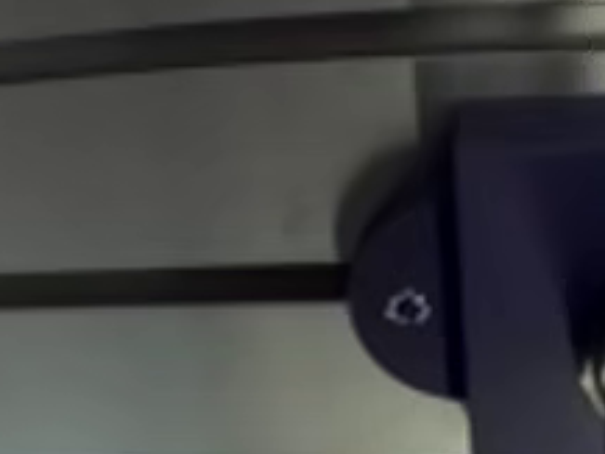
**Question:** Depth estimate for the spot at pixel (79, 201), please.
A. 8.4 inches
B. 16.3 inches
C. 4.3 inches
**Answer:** A.

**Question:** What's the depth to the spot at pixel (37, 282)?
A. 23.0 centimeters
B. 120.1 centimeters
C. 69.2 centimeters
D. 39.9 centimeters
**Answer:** A.

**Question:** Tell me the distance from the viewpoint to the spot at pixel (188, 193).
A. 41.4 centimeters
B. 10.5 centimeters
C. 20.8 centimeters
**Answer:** C.

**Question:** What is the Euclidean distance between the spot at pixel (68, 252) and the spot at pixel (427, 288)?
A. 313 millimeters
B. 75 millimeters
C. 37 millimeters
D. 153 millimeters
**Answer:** B.

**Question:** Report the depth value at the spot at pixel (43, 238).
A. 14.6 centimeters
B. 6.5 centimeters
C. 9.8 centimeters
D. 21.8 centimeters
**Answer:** D.

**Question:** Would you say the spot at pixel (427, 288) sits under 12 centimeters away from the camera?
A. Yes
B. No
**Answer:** B.

